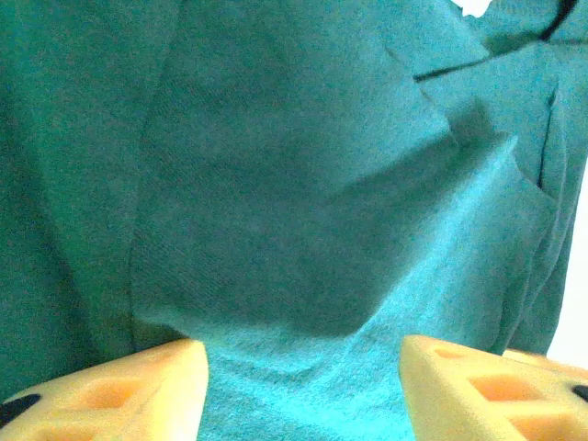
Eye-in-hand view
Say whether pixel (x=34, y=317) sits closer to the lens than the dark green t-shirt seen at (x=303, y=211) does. yes
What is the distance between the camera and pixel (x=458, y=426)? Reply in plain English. That's 62 millimeters.
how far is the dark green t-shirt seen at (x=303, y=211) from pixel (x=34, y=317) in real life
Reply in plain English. roughly 69 millimeters
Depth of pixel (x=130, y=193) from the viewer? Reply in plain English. The depth is 82 millimeters.
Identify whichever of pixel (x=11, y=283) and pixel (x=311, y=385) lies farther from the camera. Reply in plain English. Looks like pixel (x=311, y=385).
